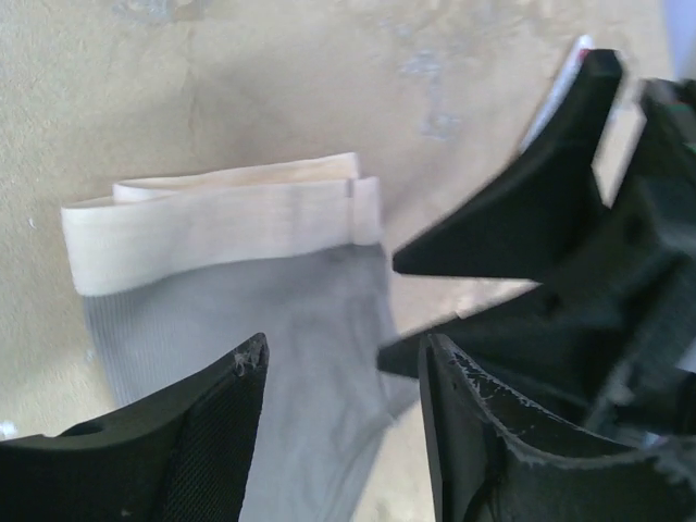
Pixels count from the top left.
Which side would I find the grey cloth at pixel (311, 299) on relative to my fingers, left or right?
left

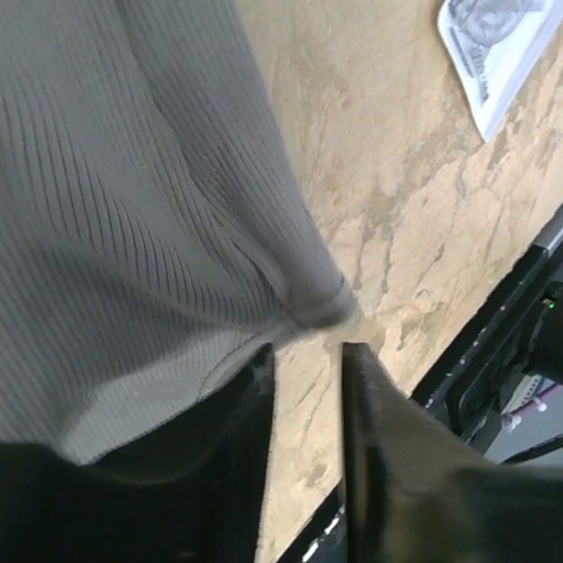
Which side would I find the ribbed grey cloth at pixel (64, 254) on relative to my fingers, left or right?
left

